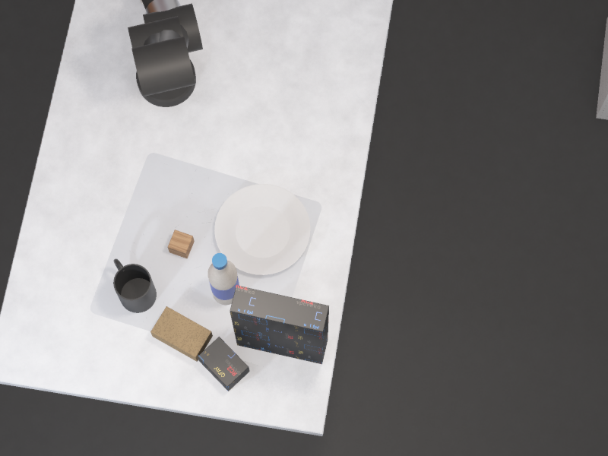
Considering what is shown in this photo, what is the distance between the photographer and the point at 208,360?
2931mm

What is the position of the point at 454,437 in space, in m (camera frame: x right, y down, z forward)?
(0.377, 0.526, 3.546)

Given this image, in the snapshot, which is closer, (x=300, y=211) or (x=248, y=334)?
(x=248, y=334)

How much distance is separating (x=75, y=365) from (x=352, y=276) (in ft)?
3.095

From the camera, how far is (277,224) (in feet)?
10.061

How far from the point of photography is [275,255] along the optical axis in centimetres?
304.4

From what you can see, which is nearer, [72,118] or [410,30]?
[72,118]

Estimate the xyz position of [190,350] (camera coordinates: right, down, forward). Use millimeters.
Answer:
(-236, 255, 2941)

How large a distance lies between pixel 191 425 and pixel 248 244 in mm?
705

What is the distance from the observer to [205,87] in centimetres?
317.4

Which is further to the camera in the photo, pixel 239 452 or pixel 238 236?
pixel 239 452

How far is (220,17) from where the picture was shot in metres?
3.228

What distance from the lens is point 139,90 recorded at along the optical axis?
3.164m

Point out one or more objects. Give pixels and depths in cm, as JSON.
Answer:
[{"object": "plate", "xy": [262, 229], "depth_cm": 306.3}, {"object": "mug", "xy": [134, 287], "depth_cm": 302.4}]

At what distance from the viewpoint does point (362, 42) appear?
320.5 cm

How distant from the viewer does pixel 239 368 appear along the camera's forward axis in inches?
115.18

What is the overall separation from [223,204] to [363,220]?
746 mm

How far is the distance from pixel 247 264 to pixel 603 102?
121.2 centimetres
